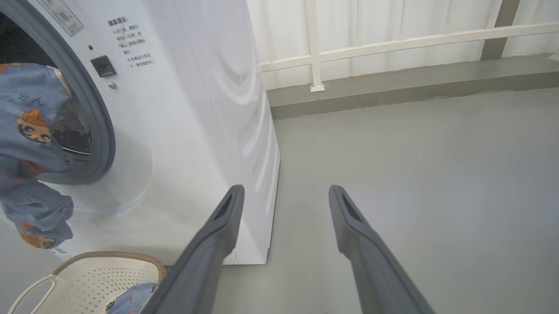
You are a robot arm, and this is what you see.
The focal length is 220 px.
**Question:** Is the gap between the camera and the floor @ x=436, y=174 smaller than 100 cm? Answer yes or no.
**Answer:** Yes

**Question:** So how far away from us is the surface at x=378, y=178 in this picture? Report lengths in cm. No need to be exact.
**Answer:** Around 61 cm

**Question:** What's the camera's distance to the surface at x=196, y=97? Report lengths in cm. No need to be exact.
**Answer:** Around 25 cm

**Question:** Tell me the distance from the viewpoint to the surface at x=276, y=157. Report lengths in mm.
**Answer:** Around 686 mm

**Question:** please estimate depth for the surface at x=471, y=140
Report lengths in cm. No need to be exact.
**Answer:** Around 65 cm

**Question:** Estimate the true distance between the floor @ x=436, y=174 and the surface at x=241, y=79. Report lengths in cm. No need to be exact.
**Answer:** Around 56 cm

